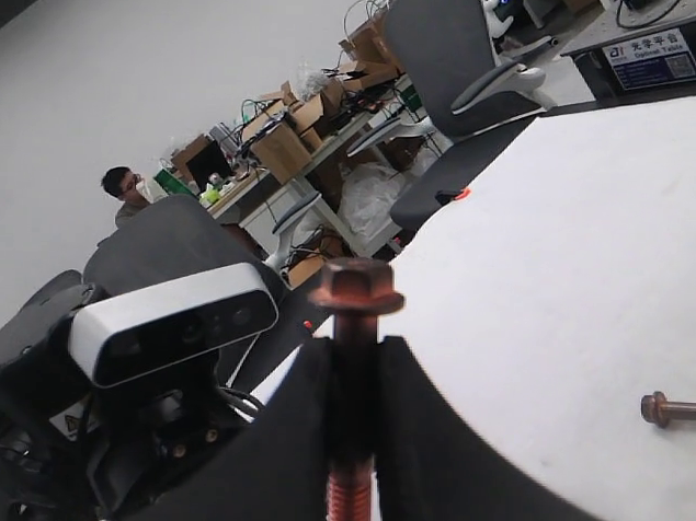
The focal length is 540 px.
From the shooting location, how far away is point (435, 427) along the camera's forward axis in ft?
0.269

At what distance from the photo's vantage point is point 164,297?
0.200 metres

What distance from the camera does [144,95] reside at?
341.0cm

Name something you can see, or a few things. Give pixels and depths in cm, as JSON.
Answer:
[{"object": "copper bolt", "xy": [355, 297], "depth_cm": 10.2}]

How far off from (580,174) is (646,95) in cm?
15.0

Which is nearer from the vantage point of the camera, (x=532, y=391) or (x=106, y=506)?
(x=106, y=506)

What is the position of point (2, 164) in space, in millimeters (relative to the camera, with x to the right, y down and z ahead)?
(-2106, -587, 3305)

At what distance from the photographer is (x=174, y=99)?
345.4 centimetres

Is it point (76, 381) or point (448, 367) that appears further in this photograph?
point (448, 367)

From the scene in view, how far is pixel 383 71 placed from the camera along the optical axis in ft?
7.589

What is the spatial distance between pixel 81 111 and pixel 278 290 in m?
2.239

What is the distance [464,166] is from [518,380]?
4.571 feet

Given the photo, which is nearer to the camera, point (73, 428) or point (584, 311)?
point (73, 428)

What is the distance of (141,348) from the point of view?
0.197 metres

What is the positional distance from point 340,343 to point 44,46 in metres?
3.847

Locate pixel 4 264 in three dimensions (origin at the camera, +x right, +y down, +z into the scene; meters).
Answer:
(-2.140, 0.021, 3.409)

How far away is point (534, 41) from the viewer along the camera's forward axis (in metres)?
3.446

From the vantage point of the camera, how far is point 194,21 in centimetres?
338.2
